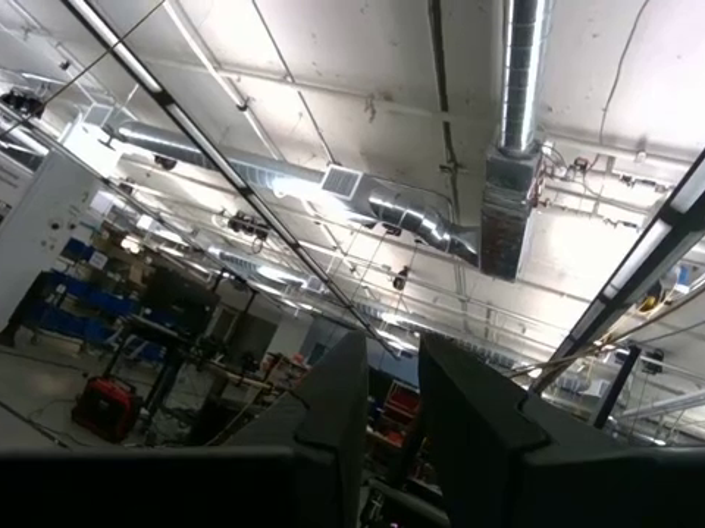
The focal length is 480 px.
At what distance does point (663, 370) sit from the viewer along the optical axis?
496.6 cm

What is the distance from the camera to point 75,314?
211.65 inches

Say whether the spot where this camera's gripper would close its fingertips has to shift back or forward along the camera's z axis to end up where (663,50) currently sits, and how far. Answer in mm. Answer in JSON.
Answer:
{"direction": "forward", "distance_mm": 2075}

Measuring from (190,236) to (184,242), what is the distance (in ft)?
0.335

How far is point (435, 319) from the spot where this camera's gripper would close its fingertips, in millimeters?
5730

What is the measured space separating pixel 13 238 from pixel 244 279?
2416mm

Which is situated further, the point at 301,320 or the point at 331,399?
the point at 301,320

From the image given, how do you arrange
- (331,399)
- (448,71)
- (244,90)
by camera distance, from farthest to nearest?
(244,90) > (448,71) > (331,399)

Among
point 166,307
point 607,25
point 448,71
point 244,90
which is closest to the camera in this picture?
point 607,25

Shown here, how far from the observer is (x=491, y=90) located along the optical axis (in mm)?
2758

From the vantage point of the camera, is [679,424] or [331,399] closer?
[331,399]

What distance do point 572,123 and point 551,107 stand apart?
16.7cm

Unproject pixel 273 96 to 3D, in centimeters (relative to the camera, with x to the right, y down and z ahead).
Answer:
(-60.4, -128.8, 364.8)

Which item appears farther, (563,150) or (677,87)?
(563,150)

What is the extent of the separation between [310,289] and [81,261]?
262.8cm

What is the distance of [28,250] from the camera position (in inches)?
196.82

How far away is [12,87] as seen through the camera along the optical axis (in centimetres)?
507.2

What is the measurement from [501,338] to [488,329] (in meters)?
0.185

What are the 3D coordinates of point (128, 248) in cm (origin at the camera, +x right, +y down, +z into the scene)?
(-265.6, -18.1, 561.1)

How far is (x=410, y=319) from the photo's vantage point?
5.749m

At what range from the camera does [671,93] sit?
2.359 metres

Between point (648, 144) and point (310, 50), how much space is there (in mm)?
2102

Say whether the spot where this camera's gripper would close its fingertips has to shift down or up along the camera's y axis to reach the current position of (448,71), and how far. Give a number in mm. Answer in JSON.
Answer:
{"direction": "up", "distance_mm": 1138}

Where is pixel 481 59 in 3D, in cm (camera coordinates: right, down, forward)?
(69.9, -111.7, 259.2)

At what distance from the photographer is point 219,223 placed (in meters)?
5.870

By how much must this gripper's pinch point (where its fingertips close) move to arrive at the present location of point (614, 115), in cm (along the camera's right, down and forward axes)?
(144.3, -84.7, 251.6)

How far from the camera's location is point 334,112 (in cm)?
353.9
